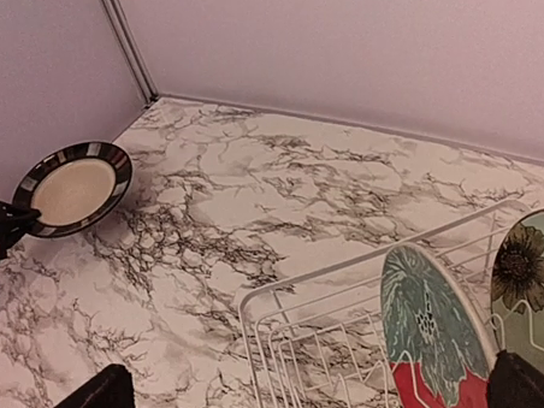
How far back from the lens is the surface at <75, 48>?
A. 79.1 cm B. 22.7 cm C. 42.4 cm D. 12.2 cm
A.
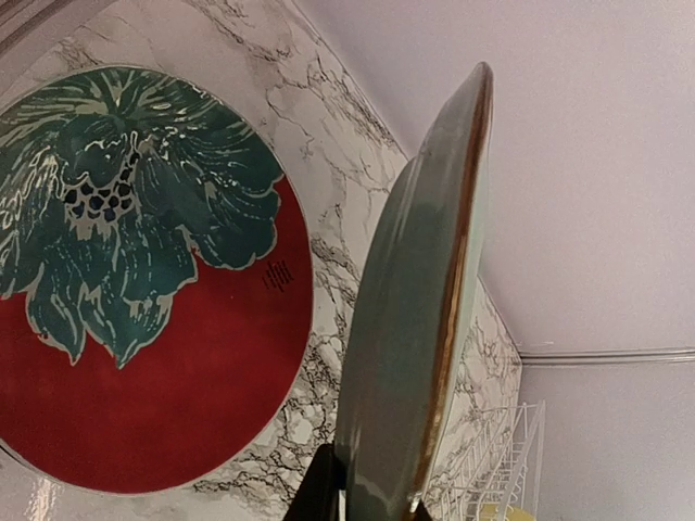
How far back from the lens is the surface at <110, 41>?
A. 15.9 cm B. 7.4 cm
A.
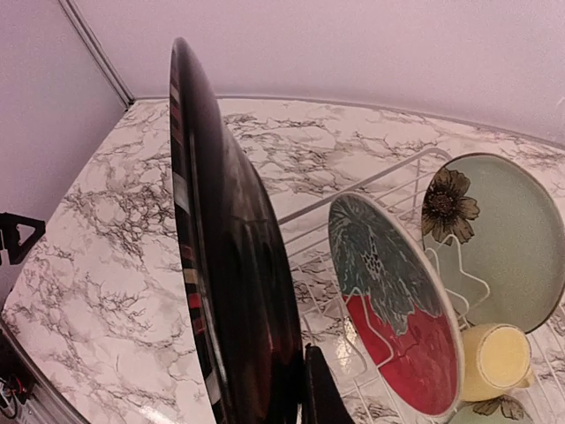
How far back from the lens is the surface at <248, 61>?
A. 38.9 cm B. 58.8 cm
B.
